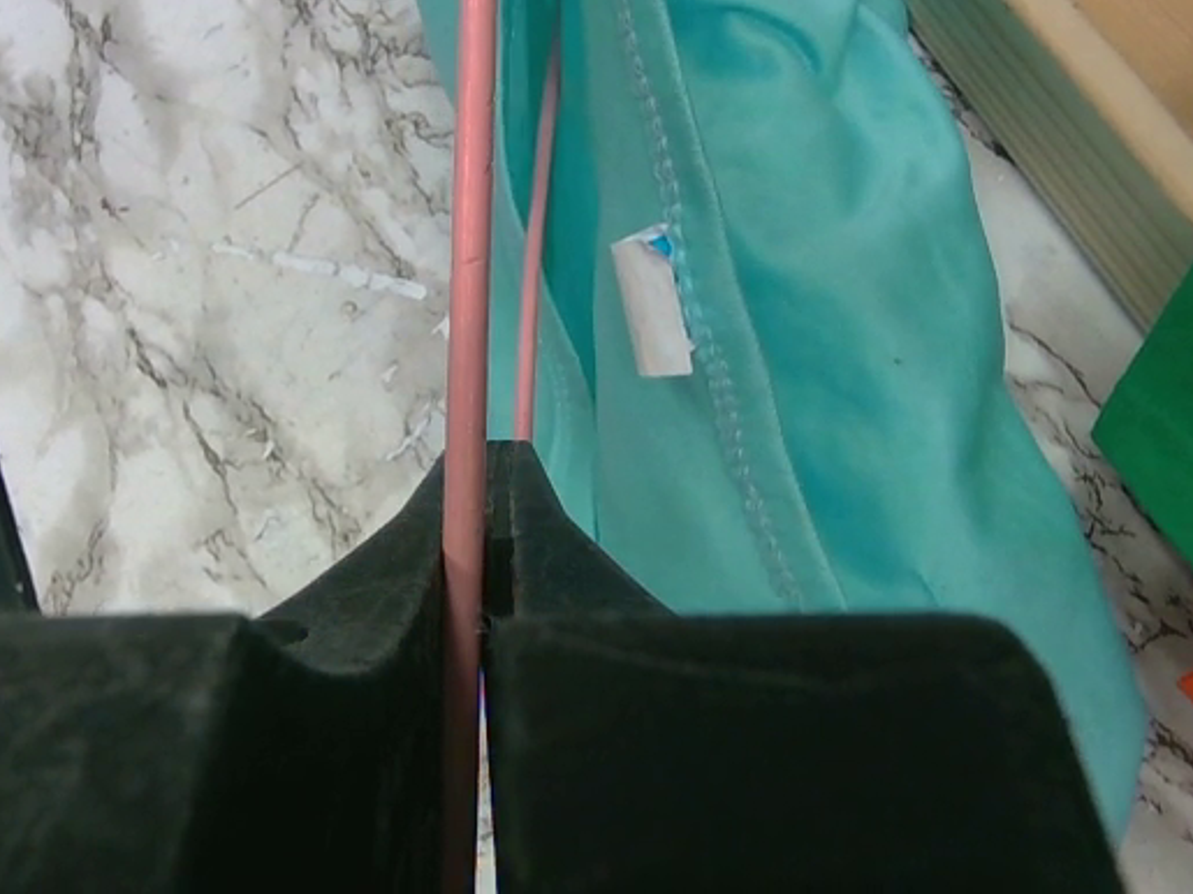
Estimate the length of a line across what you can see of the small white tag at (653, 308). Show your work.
True size ≈ 2.7 cm
Edge pixels: (637, 232), (668, 375)
Apparent size = √((668 - 637)² + (375 - 232)²) = 146 px
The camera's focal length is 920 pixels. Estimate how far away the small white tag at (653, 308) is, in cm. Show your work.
Distance from the camera = focal length · true size / apparent size = 920 · 2.7 / 146 = 17.0 cm
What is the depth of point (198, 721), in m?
0.032
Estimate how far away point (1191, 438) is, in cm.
22.1
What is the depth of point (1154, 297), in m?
0.269
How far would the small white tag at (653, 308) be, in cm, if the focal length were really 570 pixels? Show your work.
Distance from the camera = focal length · true size / apparent size = 570 · 2.7 / 146 = 10.5 cm
